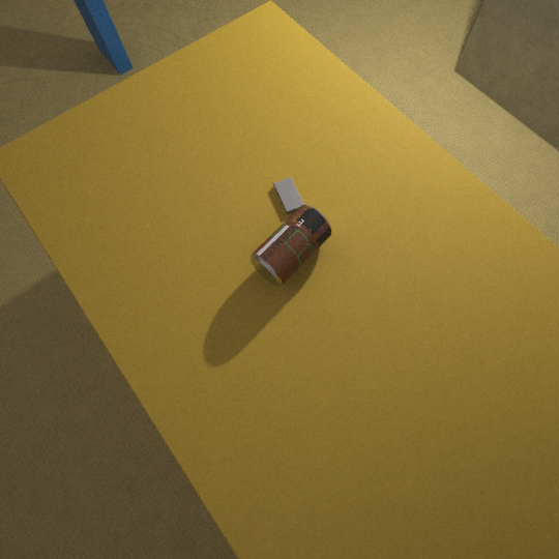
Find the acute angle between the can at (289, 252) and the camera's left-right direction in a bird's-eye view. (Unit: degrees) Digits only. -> 47
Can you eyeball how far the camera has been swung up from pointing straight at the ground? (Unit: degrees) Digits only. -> 22
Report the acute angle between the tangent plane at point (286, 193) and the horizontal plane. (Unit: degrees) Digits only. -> 1
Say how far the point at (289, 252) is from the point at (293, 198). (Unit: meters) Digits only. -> 0.136
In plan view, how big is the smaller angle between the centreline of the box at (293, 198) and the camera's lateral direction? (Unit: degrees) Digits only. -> 68
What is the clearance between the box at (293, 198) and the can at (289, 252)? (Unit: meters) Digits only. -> 0.022
